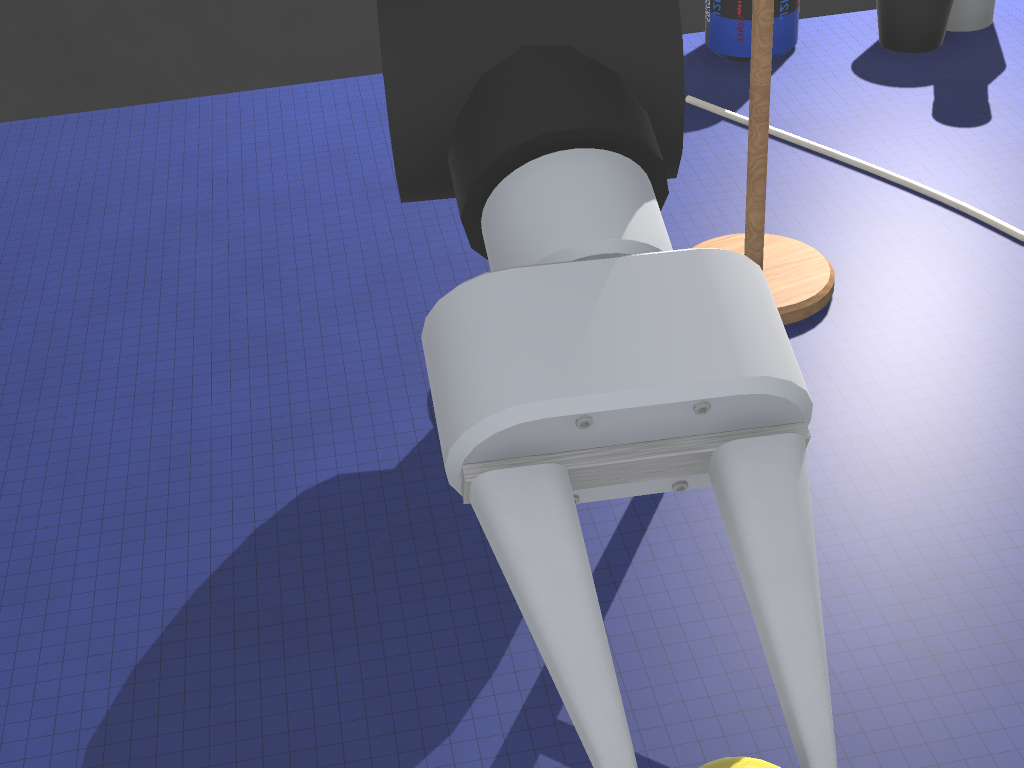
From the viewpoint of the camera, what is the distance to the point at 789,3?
117.9 centimetres

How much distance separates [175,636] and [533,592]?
1.144 feet

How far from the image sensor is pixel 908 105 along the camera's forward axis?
3.637 ft

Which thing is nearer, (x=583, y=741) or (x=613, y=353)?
(x=583, y=741)

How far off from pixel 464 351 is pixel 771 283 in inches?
20.00

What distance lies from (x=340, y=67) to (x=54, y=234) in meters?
0.630

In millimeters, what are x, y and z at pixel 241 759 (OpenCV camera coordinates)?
(-117, 163, 602)

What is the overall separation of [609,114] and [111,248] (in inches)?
25.21

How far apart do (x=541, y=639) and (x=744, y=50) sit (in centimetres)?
92.1

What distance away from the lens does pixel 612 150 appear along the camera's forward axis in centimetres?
44.5

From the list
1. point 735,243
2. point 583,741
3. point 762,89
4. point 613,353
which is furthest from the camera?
point 735,243

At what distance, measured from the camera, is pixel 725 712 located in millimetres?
606

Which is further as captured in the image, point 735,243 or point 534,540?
point 735,243

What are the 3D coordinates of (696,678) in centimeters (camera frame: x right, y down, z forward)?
(8.3, 13.2, 62.3)

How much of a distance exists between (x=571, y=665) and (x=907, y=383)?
49.4 cm

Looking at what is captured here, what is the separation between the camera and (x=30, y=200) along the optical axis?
1.072 meters

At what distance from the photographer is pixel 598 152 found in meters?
0.438

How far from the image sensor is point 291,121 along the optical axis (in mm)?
1163

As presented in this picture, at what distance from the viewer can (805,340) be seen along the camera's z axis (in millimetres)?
841

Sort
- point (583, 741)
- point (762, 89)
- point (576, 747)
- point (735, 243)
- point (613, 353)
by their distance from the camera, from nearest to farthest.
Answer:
1. point (583, 741)
2. point (613, 353)
3. point (576, 747)
4. point (762, 89)
5. point (735, 243)

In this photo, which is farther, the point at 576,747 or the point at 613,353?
the point at 576,747

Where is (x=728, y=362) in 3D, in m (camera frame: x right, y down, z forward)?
(0.061, -0.006, 0.392)

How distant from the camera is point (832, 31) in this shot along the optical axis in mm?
1249
